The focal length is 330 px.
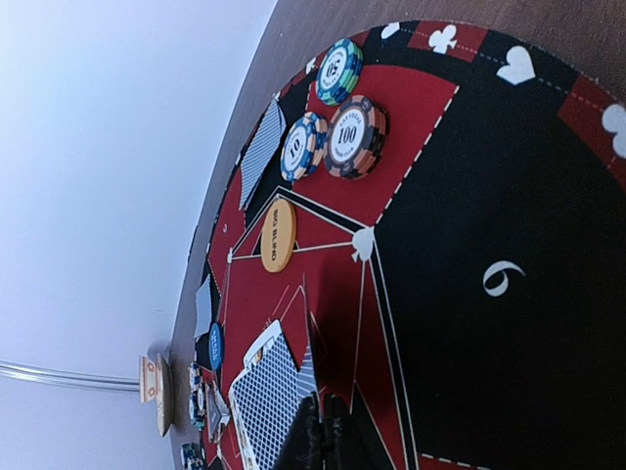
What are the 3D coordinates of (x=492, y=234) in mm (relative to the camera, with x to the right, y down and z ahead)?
(52, 1, 89)

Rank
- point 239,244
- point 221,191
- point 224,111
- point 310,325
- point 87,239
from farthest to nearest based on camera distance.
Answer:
1. point 87,239
2. point 224,111
3. point 221,191
4. point 239,244
5. point 310,325

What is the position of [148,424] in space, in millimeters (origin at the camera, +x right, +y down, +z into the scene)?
(-438, 496, 682)

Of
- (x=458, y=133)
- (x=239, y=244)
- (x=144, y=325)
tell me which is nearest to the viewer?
(x=458, y=133)

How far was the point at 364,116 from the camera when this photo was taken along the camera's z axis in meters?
0.14

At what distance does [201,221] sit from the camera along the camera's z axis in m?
0.51

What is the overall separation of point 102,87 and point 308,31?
31.9 cm

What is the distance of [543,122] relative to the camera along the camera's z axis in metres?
0.08

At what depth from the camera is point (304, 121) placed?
19.1 cm

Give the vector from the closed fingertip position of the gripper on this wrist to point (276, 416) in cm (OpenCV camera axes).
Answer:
(-2.5, 5.0, 7.6)

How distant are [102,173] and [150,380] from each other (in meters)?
0.45

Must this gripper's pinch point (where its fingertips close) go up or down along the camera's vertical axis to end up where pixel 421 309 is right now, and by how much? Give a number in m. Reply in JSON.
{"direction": "up", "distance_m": 0.028}

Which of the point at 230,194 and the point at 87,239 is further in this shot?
the point at 87,239

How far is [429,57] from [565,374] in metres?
0.12

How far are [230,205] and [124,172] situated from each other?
24.2 cm

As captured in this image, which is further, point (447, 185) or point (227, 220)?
point (227, 220)

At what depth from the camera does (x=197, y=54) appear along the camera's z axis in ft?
1.30

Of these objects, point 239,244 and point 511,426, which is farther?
point 239,244

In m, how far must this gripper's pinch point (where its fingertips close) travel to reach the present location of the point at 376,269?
0.06

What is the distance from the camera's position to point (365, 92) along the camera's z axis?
0.516 feet

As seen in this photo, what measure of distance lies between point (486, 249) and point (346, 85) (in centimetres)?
11.9

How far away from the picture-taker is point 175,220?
537mm

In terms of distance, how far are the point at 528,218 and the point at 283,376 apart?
15.2cm

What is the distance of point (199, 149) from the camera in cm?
48.0

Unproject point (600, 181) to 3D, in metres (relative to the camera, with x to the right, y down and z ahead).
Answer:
(0.071, -0.013, 0.062)

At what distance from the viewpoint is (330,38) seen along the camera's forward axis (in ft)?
0.69

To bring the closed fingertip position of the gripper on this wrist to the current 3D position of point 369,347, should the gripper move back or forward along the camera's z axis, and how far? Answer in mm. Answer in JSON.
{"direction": "forward", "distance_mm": 36}
